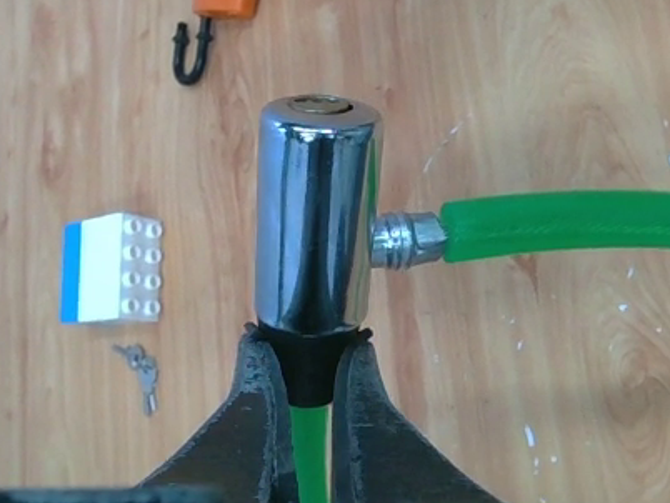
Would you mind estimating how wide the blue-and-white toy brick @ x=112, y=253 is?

0.063 m.

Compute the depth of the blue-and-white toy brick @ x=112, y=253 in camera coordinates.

0.432 m.

